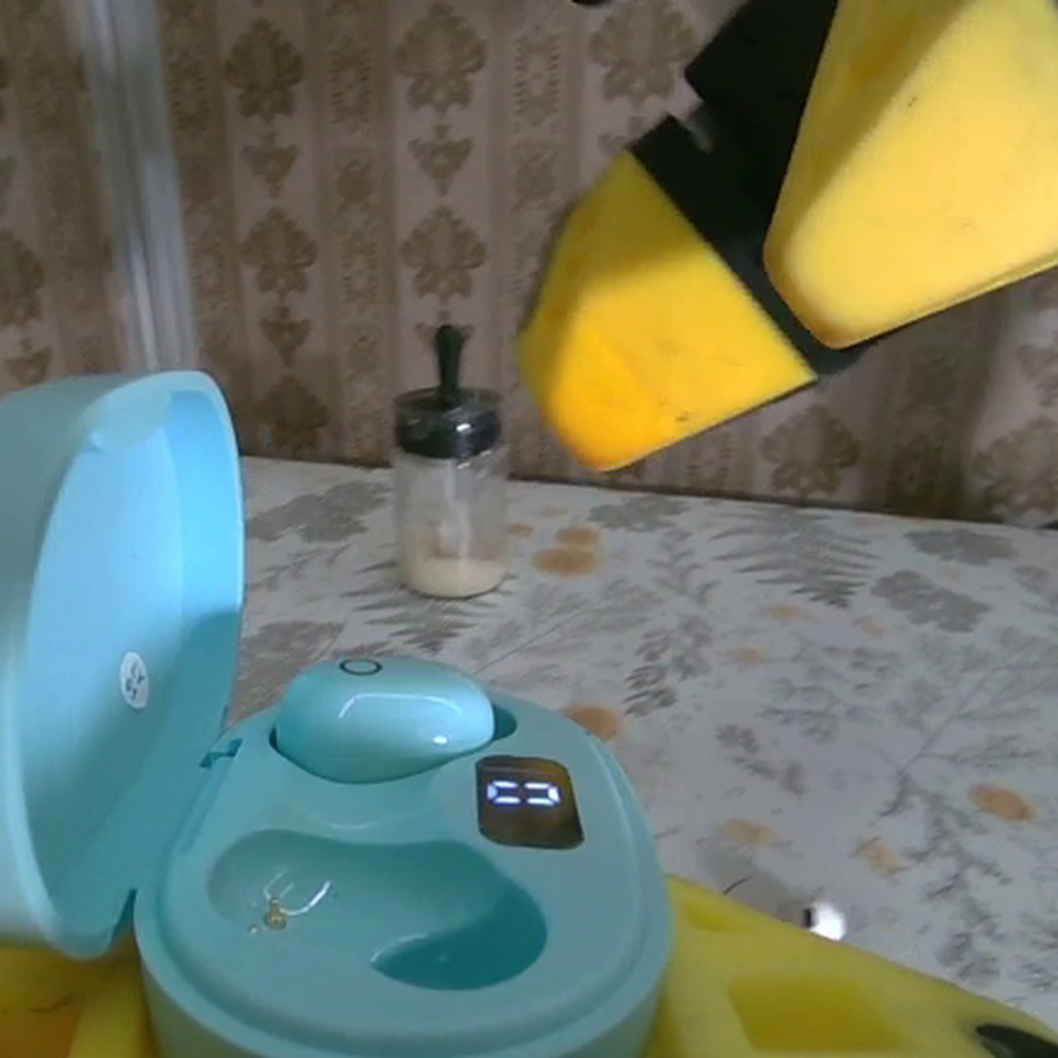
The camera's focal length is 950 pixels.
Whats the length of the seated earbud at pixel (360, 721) about 2.1 centimetres
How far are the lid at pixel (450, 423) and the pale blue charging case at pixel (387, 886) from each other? about 44.6 centimetres
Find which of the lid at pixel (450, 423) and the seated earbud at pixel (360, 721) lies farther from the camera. the lid
